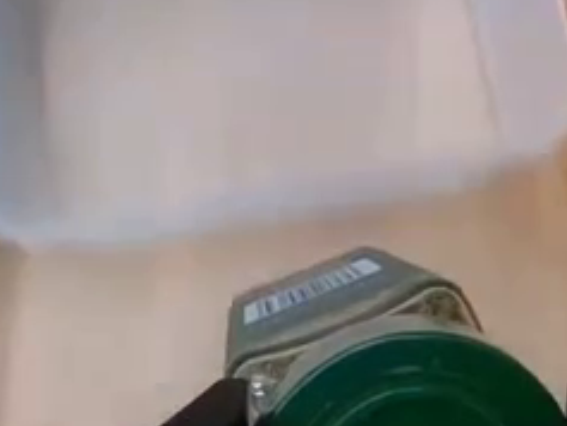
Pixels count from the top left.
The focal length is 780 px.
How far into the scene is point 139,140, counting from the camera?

11.7 in

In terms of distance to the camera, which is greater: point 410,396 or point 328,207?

point 328,207

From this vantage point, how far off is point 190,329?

11.1 in

